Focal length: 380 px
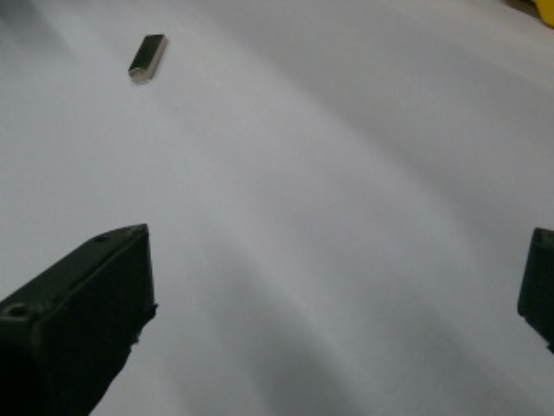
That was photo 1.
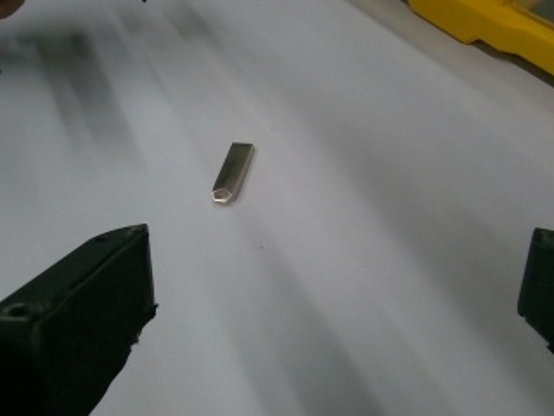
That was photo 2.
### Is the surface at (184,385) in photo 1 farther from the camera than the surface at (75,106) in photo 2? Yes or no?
No.

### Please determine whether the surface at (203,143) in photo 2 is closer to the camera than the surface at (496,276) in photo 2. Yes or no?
No.

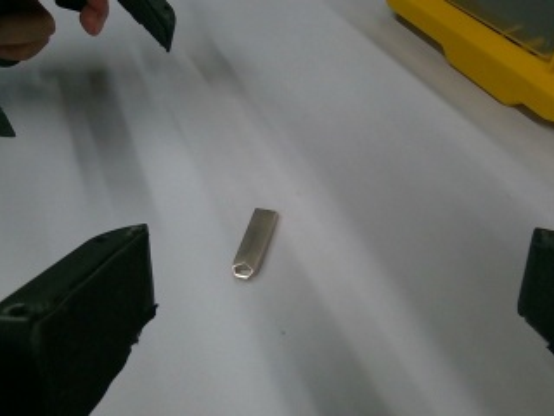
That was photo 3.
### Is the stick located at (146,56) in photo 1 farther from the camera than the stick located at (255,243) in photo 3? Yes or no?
Yes.

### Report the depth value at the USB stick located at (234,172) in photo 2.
19.8cm.

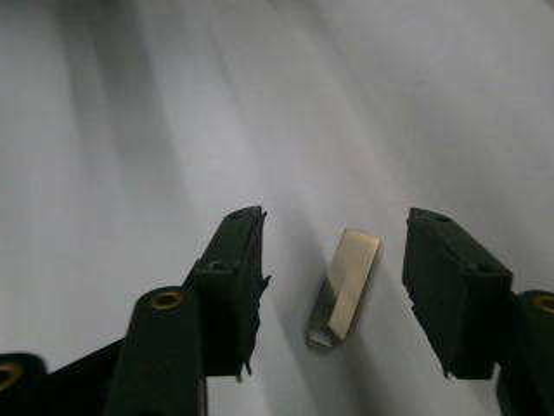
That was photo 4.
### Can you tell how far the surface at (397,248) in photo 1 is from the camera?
13.3cm.

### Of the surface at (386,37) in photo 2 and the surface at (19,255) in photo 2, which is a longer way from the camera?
The surface at (386,37) in photo 2.

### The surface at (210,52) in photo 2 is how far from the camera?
27.1cm.

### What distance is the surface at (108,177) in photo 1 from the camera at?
17.5cm.

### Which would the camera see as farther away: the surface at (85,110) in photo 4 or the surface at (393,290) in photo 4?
The surface at (85,110) in photo 4.

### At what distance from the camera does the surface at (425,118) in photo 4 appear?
14.7cm.

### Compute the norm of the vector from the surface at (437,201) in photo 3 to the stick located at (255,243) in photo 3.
9.4cm.

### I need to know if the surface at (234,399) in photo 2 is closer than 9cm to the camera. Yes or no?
No.

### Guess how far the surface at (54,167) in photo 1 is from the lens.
18.4cm.

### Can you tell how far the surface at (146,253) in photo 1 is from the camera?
8.1cm.

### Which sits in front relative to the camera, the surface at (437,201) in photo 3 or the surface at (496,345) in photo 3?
The surface at (496,345) in photo 3.

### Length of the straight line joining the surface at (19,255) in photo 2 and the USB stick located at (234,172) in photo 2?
11.8cm.

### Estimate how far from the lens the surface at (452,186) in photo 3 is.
18.9cm.

